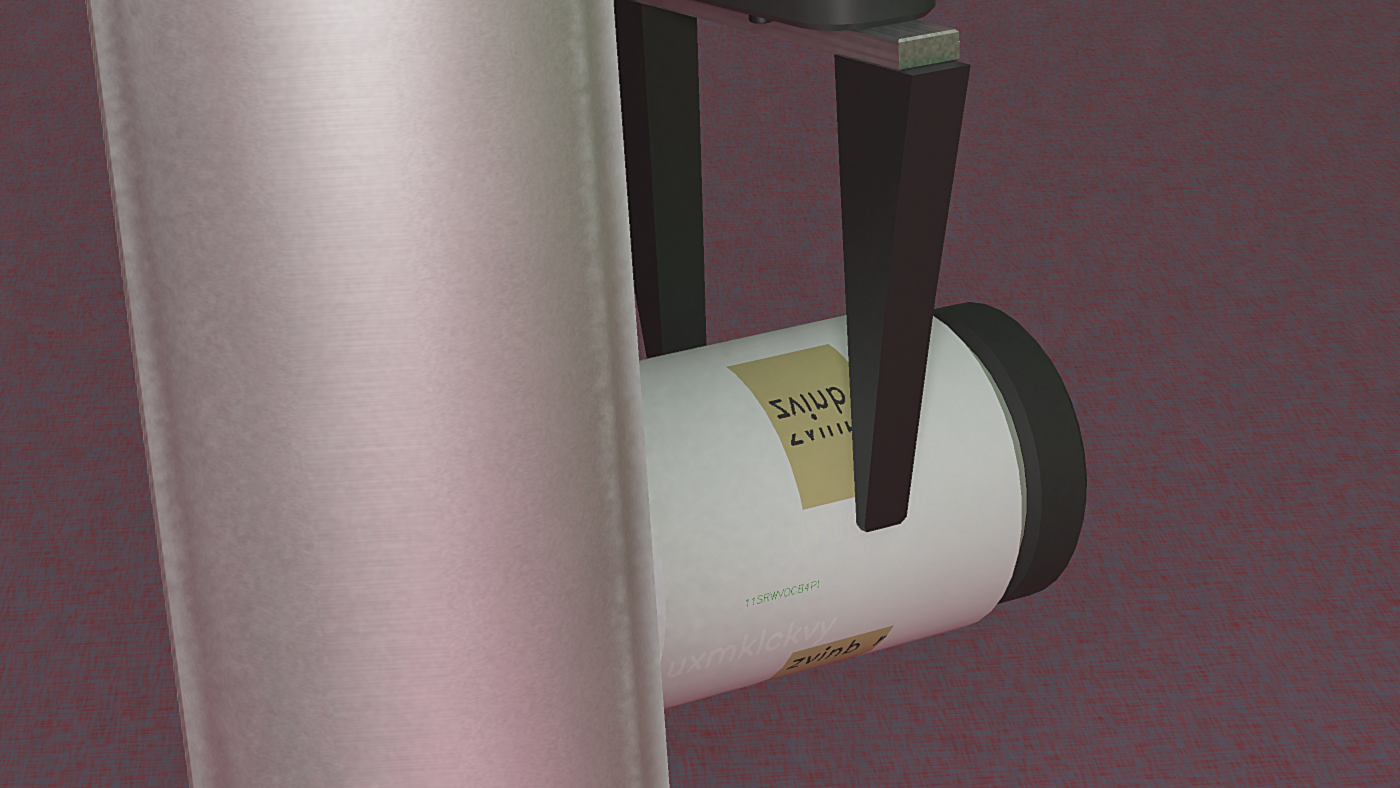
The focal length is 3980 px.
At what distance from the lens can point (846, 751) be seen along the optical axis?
5.013 ft

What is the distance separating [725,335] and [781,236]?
212mm

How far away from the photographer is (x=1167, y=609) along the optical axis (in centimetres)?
166.9

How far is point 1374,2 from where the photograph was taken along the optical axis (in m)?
2.908

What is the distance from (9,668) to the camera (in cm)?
165.1

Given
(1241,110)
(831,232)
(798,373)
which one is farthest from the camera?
(1241,110)

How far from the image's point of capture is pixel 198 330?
0.414 meters

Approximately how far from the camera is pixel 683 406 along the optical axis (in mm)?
759

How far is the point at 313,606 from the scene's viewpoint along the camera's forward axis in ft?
1.389

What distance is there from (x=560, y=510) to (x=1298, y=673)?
1.196m

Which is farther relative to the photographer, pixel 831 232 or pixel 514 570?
pixel 831 232

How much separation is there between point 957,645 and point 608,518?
3.975ft

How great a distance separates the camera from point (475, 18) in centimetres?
39.9

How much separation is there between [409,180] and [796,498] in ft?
1.188

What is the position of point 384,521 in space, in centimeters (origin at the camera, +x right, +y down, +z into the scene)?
(-3.3, 1.3, 41.8)

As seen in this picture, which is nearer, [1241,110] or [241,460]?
[241,460]

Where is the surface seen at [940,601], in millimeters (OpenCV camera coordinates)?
(48, 41, 787)

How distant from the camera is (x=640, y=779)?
17.71 inches

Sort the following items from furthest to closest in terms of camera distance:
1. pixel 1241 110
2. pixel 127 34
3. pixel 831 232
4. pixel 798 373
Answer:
pixel 1241 110 → pixel 831 232 → pixel 798 373 → pixel 127 34

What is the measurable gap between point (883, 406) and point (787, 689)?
85.1 cm

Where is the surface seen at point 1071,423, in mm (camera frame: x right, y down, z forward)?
(74, 6, 796)

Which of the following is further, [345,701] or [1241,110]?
[1241,110]

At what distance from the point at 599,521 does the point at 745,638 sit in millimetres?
330
